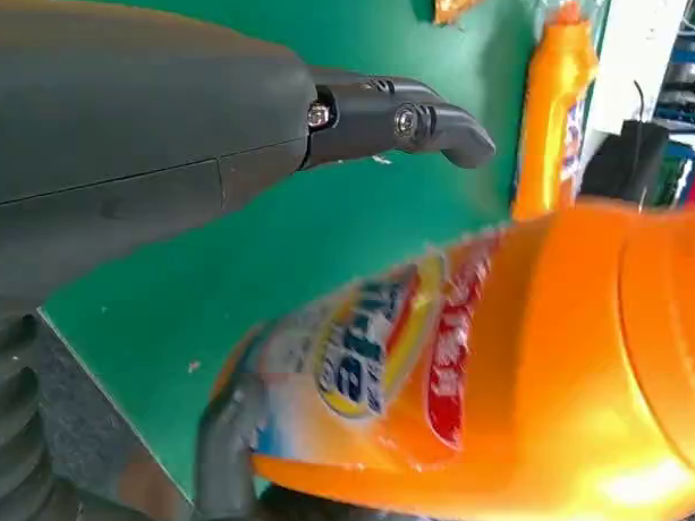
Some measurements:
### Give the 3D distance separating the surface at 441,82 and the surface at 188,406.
12.6in

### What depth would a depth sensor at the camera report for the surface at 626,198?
32.5in

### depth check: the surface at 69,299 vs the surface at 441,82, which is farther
the surface at 441,82

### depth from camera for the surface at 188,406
13.1in

